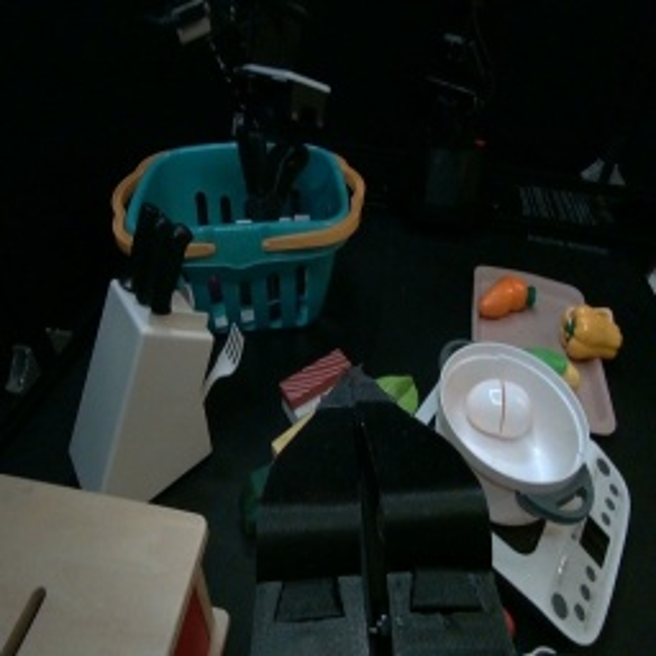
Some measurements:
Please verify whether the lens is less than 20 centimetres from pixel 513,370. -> no
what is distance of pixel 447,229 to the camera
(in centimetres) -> Somewhere near 69.0 centimetres.
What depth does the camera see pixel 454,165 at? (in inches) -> Maybe 26.6 inches.
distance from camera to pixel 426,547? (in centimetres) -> Estimated at 6.5 centimetres.
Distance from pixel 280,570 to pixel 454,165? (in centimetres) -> roughly 69.2 centimetres
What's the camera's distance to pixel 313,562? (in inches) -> Maybe 2.6 inches.
